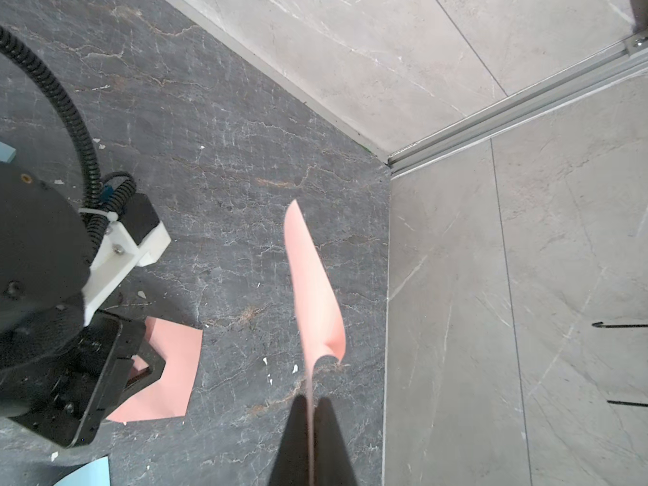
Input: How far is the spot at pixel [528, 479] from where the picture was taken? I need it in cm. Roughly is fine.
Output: 43
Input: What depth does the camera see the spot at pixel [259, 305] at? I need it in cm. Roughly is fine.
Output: 41
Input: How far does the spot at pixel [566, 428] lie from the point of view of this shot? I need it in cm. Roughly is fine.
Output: 41
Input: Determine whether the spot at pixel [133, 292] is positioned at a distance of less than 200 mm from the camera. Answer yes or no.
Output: No
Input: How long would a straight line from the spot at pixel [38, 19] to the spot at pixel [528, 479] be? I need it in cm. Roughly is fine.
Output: 74
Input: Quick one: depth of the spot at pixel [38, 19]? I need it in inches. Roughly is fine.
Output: 12
